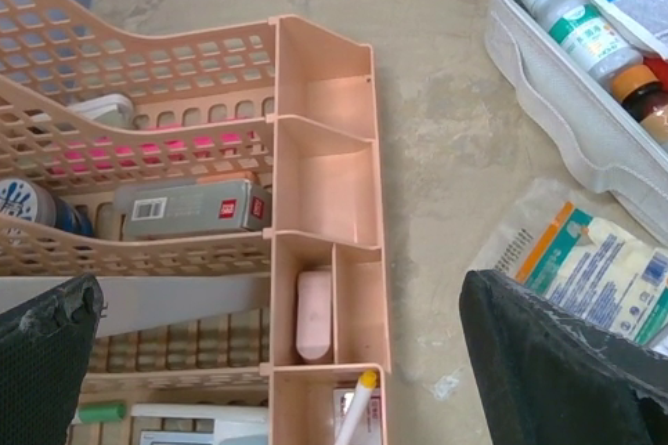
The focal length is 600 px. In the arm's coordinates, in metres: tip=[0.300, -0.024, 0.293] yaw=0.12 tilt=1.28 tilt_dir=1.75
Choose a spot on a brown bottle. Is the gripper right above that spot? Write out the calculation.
Brown bottle: at (665, 112)
Where the gripper would land: (382, 383)
Offset right in the image ≈ 0.188 m
Offset up in the image ≈ 0.164 m
Image right, in the arm's axes = (cos(yaw), sin(yaw)) = (cos(0.12), sin(0.12)) = (0.993, 0.120)
Image up, in the arm's axes = (-sin(yaw), cos(yaw)) = (-0.120, 0.993)
Move = offset right × image right + offset up × image up = 0.188 × (0.993, 0.120) + 0.164 × (-0.120, 0.993) = (0.167, 0.185) m
New position = tip + move = (0.300, -0.024) + (0.167, 0.185) = (0.467, 0.161) m
Length of the move = √(0.167² + 0.185²) = 0.249 m
Lined up (within 0.02 m)? 0.249 ≥ 0.02, so no
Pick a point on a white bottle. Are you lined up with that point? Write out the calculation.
White bottle: at (564, 11)
Where the gripper would land: (382, 383)
Offset right in the image ≈ 0.140 m
Offset up in the image ≈ 0.252 m
Image right, in the arm's axes = (cos(yaw), sin(yaw)) = (cos(0.12), sin(0.12)) = (0.993, 0.120)
Image up, in the arm's axes = (-sin(yaw), cos(yaw)) = (-0.120, 0.993)
Move = offset right × image right + offset up × image up = 0.140 × (0.993, 0.120) + 0.252 × (-0.120, 0.993) = (0.109, 0.267) m
New position = tip + move = (0.300, -0.024) + (0.109, 0.267) = (0.409, 0.243) m
Length of the move = √(0.109² + 0.267²) = 0.288 m
Lined up (within 0.02 m)? 0.288 ≥ 0.02, so no
